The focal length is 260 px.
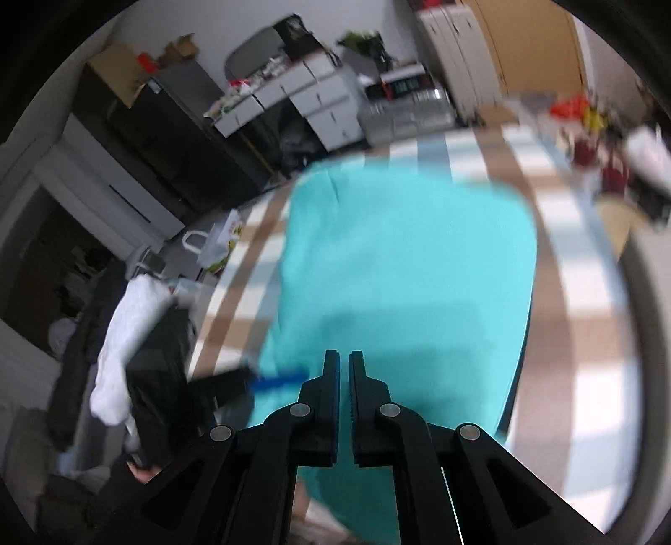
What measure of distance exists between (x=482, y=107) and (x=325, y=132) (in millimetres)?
910

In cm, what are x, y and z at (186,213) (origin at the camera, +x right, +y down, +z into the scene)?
(-160.6, -82.0, 224.6)

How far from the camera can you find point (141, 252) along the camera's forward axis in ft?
4.423

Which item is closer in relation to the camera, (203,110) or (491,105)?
(491,105)

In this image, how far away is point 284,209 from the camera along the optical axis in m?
0.558

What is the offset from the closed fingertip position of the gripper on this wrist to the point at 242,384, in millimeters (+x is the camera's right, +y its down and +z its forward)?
(-70, 28, 34)

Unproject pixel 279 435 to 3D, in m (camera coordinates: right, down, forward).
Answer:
(-0.018, 0.041, 0.065)

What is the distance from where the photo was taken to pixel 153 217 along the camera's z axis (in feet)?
7.440

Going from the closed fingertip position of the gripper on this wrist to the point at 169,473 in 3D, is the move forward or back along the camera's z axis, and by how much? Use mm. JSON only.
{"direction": "back", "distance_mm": 85}

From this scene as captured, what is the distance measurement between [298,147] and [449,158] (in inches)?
57.10

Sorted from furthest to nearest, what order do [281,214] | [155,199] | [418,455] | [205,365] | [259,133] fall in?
1. [155,199]
2. [259,133]
3. [281,214]
4. [205,365]
5. [418,455]

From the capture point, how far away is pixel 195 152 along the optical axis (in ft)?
4.871

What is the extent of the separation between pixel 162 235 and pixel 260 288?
296.0cm

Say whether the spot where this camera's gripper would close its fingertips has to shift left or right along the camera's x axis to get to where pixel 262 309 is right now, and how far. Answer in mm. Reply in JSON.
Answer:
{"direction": "left", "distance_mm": 133}

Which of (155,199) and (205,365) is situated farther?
(155,199)

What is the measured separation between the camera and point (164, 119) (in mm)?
1198

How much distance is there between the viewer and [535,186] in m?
0.261

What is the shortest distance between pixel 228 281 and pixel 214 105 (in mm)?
1671

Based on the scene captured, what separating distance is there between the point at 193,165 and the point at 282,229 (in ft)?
5.607

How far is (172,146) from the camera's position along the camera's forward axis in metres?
1.412

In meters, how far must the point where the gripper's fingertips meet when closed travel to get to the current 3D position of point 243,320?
0.342

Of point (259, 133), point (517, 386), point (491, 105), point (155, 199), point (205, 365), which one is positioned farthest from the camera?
point (155, 199)

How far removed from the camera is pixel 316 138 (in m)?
1.461

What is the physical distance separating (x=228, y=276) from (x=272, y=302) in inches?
7.04

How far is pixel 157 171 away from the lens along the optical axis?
69.25 inches

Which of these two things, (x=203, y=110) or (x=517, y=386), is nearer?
(x=517, y=386)

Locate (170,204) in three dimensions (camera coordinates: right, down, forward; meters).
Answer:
(-1.782, -0.908, 2.142)
